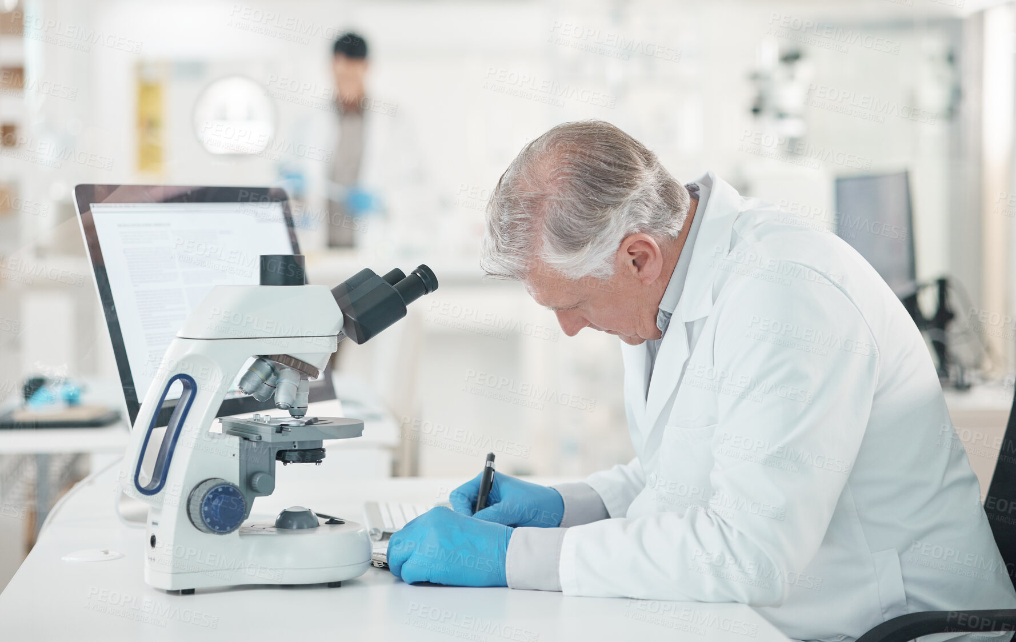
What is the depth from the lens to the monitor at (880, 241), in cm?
249.6
